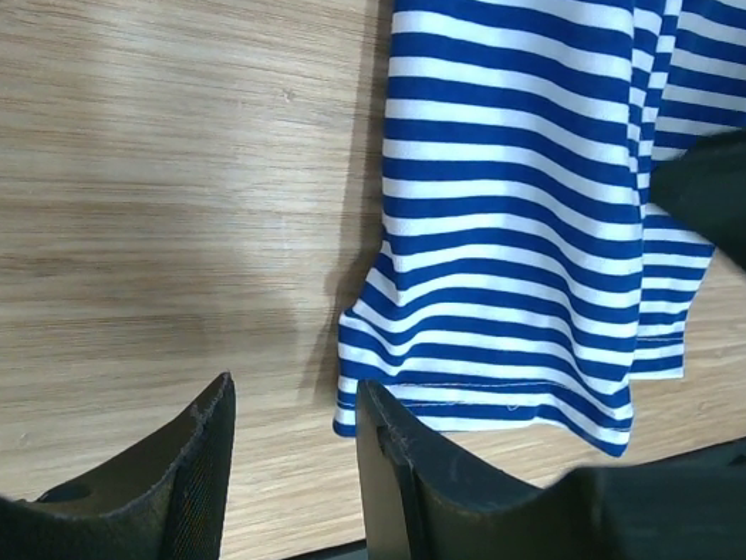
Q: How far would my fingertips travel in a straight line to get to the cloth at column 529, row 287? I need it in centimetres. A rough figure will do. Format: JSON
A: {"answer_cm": 8}
